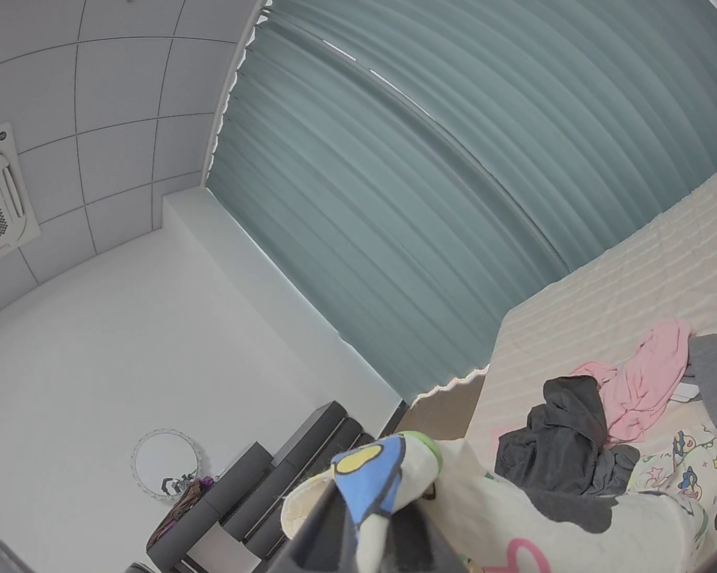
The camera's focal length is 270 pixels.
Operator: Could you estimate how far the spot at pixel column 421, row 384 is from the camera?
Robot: ~2.09 m
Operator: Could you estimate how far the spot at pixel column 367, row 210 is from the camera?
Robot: ~1.72 m
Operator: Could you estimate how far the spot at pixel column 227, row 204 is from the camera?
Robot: ~2.43 m
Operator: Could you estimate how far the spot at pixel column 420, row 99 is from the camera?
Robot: ~1.27 m
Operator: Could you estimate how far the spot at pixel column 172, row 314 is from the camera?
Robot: ~2.02 m
